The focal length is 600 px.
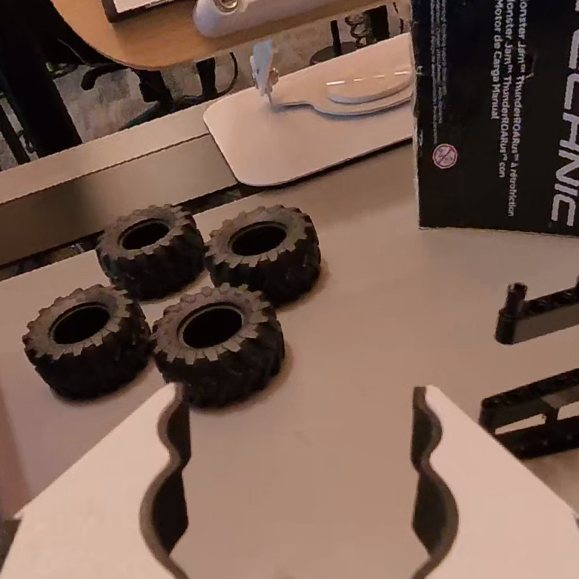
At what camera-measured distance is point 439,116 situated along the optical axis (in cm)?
29.2

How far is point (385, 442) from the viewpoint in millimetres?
214

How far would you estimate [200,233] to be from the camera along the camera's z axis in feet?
1.125

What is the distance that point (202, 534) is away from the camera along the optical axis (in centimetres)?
19.8

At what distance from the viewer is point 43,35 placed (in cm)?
170.0

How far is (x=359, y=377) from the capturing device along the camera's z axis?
24.5cm

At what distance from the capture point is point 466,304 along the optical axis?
0.268 metres

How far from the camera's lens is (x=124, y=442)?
10.8 cm
